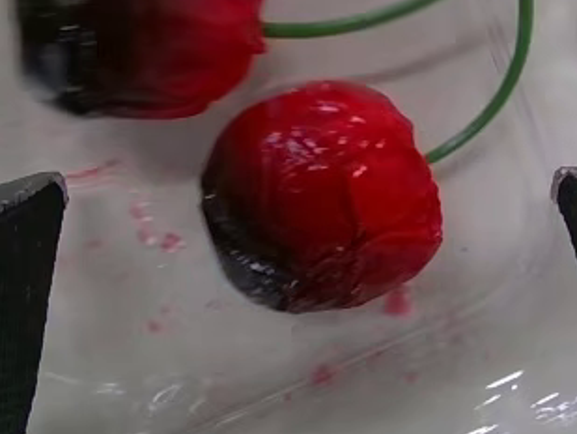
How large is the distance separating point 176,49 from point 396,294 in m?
0.051

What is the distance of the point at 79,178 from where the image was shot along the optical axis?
110 millimetres

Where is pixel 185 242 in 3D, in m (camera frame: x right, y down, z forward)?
(-0.016, 0.004, 0.112)

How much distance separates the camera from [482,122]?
0.357 feet

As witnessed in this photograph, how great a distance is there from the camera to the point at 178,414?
11.8 centimetres

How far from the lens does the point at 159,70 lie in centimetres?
9.0

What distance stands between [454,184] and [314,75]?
27mm

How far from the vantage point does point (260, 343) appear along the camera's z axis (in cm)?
11.6

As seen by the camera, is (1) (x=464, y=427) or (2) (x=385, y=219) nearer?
(2) (x=385, y=219)

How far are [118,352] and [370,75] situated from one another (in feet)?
0.188

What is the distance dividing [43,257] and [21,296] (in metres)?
0.011

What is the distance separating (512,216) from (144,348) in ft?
0.196

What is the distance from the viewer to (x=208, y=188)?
0.319 ft

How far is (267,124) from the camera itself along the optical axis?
9.1 cm

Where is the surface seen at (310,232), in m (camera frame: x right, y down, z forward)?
(0.003, 0.002, 0.090)

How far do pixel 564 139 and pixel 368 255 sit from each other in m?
0.039

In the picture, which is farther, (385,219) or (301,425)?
(301,425)

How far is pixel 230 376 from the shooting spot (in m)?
0.117

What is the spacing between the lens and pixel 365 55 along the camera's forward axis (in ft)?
0.347

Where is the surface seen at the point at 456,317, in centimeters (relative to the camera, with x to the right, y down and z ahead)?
(2.6, 1.5, 11.5)
